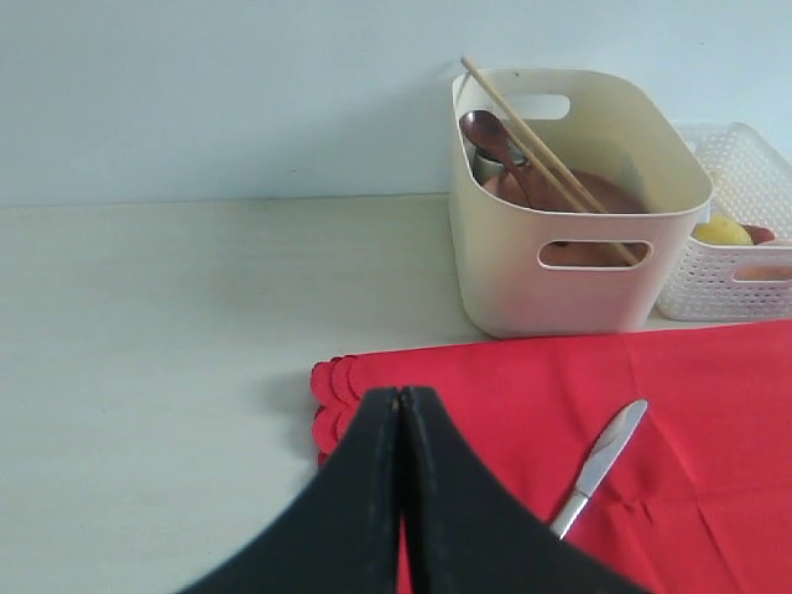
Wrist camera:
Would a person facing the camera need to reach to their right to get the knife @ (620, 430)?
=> no
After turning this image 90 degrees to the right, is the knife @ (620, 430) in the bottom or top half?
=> bottom
